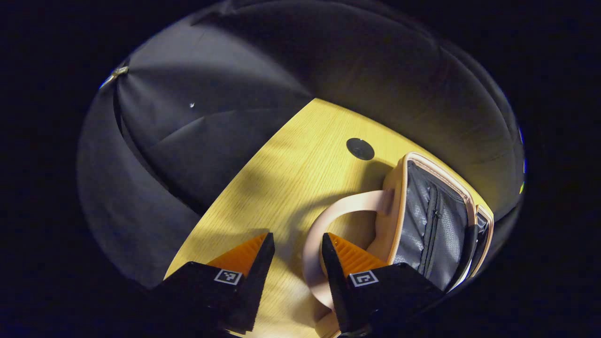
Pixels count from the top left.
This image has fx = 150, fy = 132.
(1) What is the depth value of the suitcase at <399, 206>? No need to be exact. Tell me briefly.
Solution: That's 0.12 m.
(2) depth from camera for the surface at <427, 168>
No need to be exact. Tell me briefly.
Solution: About 0.17 m.
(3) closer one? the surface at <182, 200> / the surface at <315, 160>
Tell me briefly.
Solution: The surface at <315, 160> is closer to the camera.
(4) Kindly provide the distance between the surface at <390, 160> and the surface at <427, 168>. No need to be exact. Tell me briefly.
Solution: My estimate is 0.08 m.
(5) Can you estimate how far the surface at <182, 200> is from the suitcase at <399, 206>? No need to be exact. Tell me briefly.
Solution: Best guess: 0.51 m.
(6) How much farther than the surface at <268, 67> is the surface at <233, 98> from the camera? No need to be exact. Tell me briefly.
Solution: Around 0.05 m, I think.
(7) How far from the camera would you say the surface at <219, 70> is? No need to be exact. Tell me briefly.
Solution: Roughly 0.19 m from the viewpoint.
